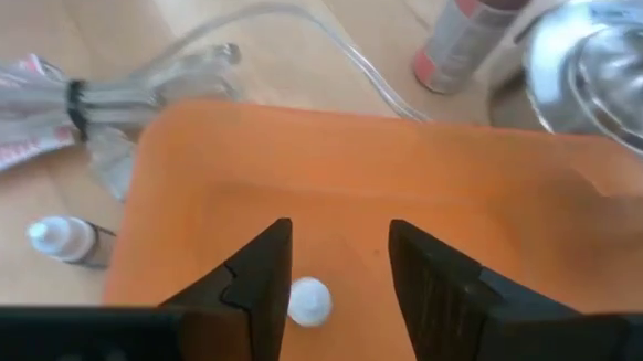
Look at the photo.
### Okay, the spot at (149, 17) versus the spot at (267, 235): which one's closer to the camera?
(A) the spot at (267, 235)
(B) the spot at (149, 17)
A

### Report the depth value at the spot at (297, 357).
(A) 167 mm
(B) 97 mm
A

### What's the depth to the spot at (481, 184)?
(A) 359 mm
(B) 180 mm
B

### If you stretched a string from the spot at (297, 357) straight to the spot at (56, 269), how long would it be?
(A) 47 mm
(B) 76 mm
(C) 29 mm
(D) 124 mm
D

### what depth is the spot at (219, 335) at
(A) 47 mm
(B) 207 mm
(C) 77 mm
(D) 126 mm
A

